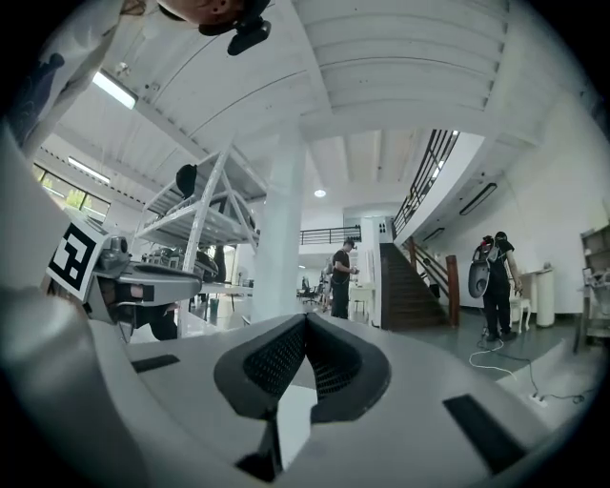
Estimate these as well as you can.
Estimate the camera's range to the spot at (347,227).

594 centimetres

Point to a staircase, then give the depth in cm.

(411,287), 286 centimetres

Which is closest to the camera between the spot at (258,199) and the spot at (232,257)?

the spot at (258,199)

